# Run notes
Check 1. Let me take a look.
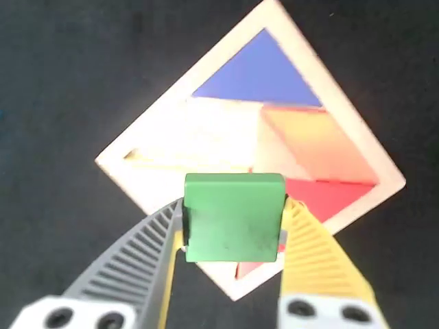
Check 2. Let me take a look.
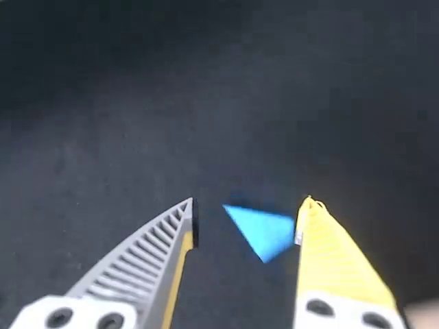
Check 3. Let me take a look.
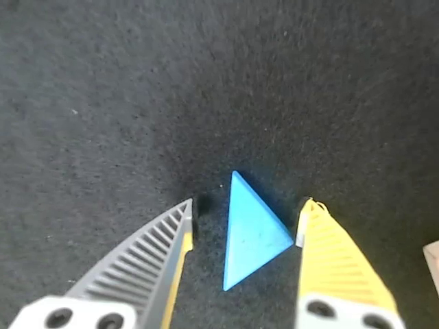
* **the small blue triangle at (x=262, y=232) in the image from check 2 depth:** 6.9 inches
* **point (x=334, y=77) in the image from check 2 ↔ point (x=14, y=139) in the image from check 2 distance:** 8.0 inches
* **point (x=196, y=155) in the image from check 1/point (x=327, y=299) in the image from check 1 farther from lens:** point (x=196, y=155) in the image from check 1
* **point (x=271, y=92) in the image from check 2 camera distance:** 7.0 inches
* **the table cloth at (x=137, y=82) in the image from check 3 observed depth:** 3.8 inches
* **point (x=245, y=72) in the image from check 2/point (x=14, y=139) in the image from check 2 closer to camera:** point (x=245, y=72) in the image from check 2
